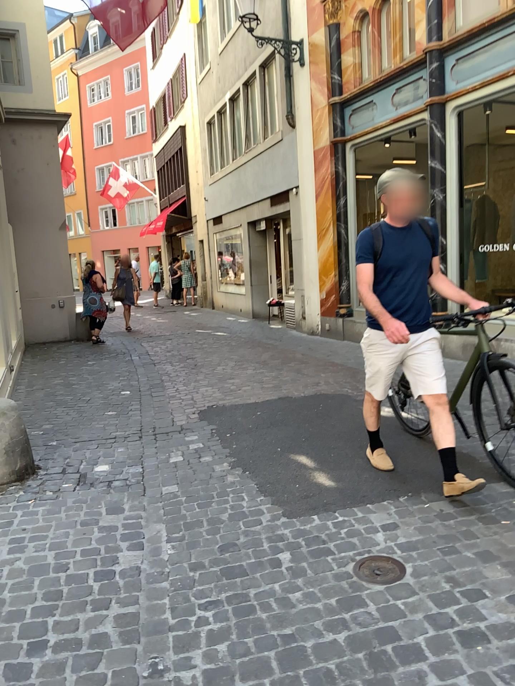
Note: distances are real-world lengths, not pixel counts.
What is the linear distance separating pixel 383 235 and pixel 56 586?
226cm

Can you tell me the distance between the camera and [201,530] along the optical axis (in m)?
2.75

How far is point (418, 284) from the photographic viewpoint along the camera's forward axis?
311cm

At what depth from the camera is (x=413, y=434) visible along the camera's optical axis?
12.8 ft

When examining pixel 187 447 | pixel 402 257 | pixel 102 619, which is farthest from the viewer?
pixel 187 447

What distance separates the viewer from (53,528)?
9.32ft

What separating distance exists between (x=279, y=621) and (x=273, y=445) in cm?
191

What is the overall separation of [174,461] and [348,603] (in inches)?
73.7

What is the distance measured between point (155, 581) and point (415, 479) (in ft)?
5.04

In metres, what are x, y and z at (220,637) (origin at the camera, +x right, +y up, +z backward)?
(-0.13, -1.04, -2.00)

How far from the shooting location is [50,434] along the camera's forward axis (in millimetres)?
4457

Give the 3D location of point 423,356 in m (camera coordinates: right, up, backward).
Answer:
(0.89, -0.08, -3.06)

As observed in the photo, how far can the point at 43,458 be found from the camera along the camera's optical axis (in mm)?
3869

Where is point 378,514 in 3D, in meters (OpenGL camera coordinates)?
(0.58, -0.84, -2.78)

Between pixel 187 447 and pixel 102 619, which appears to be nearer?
pixel 102 619

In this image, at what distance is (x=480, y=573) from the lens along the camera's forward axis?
2234mm

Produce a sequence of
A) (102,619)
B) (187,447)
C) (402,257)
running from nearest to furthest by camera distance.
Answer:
(102,619) < (402,257) < (187,447)

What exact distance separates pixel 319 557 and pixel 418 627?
567mm

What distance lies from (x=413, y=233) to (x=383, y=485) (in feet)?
4.50

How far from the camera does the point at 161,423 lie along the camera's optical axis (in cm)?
470

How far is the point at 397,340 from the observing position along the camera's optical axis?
276 centimetres

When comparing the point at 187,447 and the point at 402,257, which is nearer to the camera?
the point at 402,257
